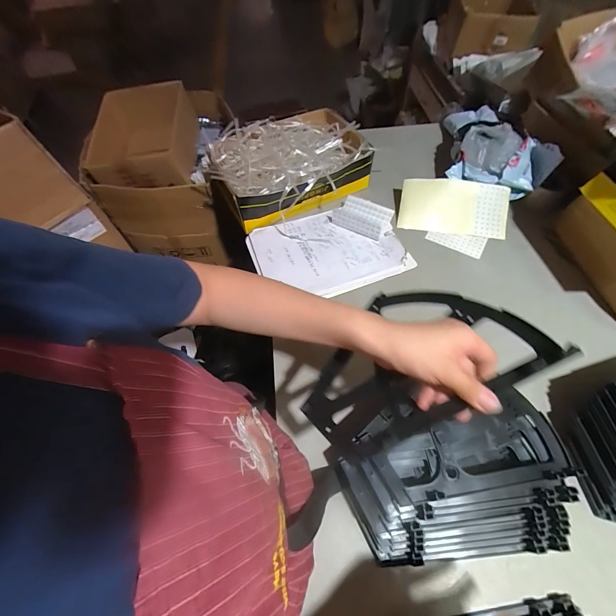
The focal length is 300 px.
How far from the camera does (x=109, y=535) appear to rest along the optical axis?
0.15 metres

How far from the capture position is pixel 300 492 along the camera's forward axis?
14.15 inches

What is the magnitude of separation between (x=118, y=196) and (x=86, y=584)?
0.91 m

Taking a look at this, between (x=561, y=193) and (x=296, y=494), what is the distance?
83.9 centimetres

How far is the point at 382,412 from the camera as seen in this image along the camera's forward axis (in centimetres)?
33.4

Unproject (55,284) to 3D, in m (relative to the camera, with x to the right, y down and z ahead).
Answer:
(-0.170, -0.016, 0.202)

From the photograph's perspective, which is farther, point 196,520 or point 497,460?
point 497,460

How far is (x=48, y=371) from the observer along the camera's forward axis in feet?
0.53

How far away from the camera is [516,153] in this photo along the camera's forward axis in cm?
68.0

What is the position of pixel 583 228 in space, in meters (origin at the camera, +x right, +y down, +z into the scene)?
(0.580, -0.168, 0.635)

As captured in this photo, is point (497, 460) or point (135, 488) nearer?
point (135, 488)

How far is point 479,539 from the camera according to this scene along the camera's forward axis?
1.305ft

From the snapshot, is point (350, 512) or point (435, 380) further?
point (350, 512)

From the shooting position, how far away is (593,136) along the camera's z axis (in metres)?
0.61

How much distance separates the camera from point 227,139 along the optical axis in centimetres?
75.0

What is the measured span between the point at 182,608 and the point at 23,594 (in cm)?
7.7

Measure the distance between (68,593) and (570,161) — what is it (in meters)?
0.97

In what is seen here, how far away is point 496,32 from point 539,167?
0.72m

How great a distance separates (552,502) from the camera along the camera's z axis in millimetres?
380

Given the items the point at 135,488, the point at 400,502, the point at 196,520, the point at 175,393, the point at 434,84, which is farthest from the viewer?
the point at 434,84

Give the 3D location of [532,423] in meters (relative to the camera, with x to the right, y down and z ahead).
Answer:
(0.323, 0.166, 0.433)

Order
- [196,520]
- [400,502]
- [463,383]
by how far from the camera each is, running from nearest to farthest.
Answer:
[196,520]
[463,383]
[400,502]

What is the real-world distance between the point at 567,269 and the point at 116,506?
91.3 centimetres
